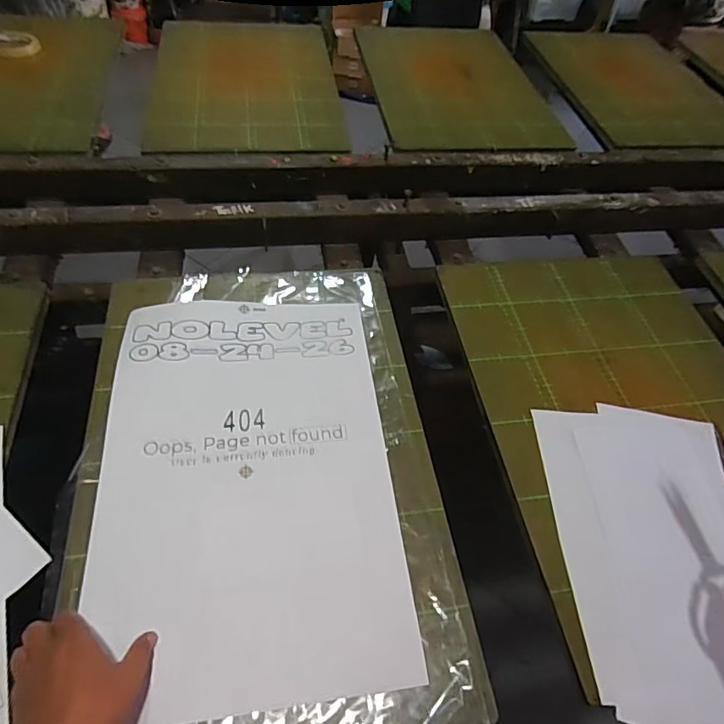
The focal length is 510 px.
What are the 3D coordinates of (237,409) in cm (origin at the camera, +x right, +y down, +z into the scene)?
(-15.2, 5.9, 62.7)

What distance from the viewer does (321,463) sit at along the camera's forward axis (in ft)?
1.963

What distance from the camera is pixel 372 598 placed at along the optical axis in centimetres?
52.6

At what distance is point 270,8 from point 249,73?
5.085 feet

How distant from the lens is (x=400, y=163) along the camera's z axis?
0.908 metres

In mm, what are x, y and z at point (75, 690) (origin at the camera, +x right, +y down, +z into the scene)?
(-215, 246, 383)

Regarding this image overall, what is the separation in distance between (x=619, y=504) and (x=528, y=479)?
0.106 metres

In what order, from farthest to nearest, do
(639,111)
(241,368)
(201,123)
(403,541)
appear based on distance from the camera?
(639,111) → (201,123) → (241,368) → (403,541)

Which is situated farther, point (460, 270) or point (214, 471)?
point (460, 270)

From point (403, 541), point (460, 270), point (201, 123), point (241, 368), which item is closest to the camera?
point (403, 541)

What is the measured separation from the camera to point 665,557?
56.4cm

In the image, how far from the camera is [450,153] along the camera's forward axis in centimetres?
93.4

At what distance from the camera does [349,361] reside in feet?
2.265

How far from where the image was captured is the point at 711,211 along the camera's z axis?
92.9 centimetres

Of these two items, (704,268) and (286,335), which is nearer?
(286,335)

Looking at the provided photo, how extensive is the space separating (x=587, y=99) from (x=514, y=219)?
570mm

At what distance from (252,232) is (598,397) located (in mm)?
562

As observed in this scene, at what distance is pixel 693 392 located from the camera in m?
0.708

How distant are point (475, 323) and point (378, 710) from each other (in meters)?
0.490

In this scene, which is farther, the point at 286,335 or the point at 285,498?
the point at 286,335

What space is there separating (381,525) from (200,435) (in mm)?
235

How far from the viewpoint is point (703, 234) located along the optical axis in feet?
3.136

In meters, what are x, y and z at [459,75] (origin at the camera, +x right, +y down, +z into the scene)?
(0.238, -0.703, 1.252)
